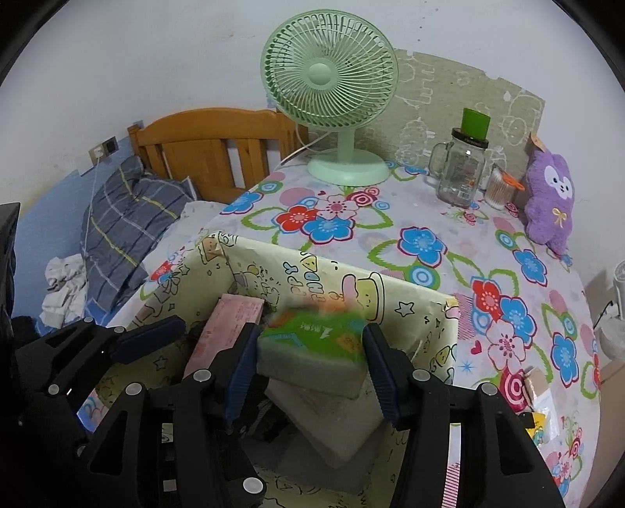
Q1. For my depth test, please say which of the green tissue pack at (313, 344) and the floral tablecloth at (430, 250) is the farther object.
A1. the floral tablecloth

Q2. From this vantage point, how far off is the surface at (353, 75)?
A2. about 25.4 centimetres

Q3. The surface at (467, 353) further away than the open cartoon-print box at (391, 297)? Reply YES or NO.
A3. YES

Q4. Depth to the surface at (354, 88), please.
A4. about 27.1 centimetres

